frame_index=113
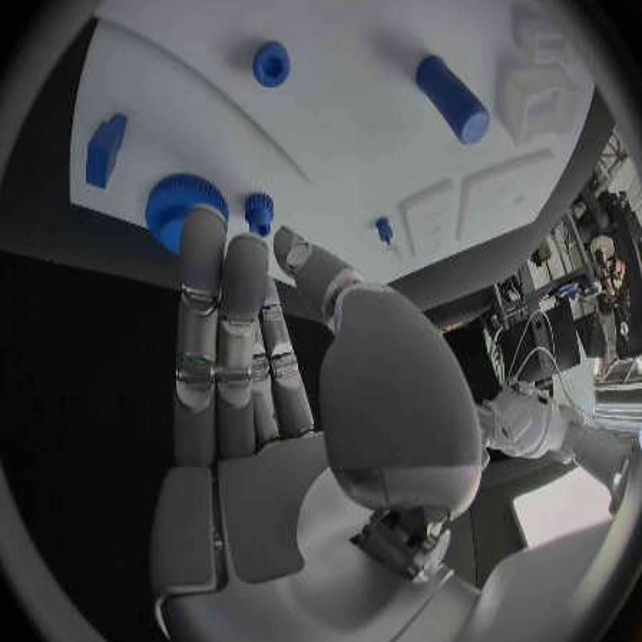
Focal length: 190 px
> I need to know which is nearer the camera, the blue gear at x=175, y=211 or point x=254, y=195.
blue gear at x=175, y=211
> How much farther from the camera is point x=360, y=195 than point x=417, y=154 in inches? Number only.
1.4
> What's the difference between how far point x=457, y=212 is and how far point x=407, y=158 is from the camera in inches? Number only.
2.2
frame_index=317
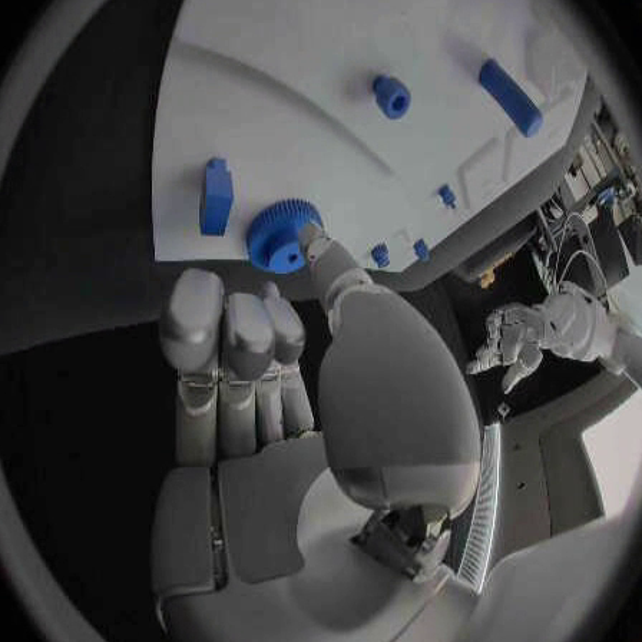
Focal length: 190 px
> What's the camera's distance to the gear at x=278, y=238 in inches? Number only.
4.9
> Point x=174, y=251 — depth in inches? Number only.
4.2
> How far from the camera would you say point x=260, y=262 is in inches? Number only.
5.5
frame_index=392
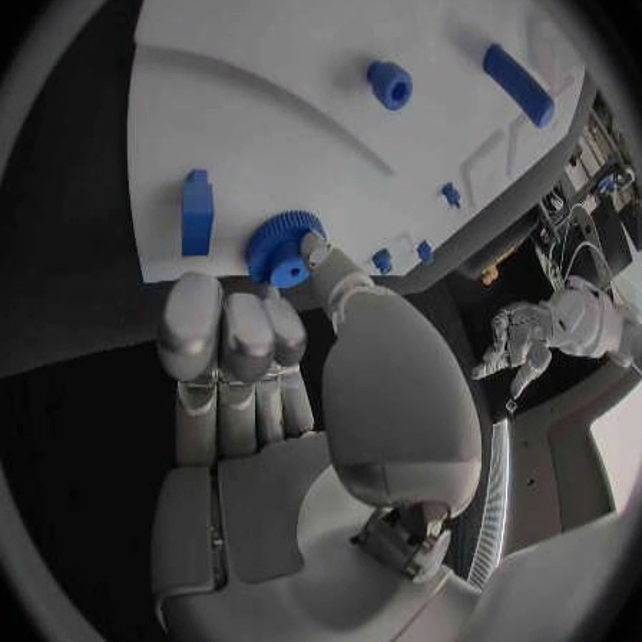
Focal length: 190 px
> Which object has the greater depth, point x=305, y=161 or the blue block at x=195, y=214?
point x=305, y=161
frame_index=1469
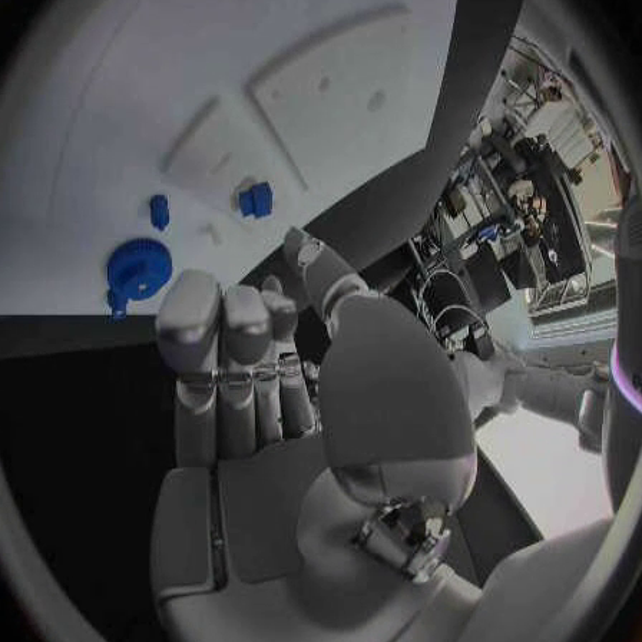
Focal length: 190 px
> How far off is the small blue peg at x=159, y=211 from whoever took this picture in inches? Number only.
3.6
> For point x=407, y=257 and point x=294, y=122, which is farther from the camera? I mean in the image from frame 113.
point x=407, y=257
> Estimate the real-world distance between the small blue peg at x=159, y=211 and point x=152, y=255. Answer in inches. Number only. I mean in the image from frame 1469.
1.5
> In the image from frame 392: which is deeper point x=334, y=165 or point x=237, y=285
point x=237, y=285
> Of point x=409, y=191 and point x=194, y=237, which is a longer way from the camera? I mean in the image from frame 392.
point x=409, y=191
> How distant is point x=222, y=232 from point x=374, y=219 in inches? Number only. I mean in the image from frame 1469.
10.3
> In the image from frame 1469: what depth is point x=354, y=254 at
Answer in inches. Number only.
17.4
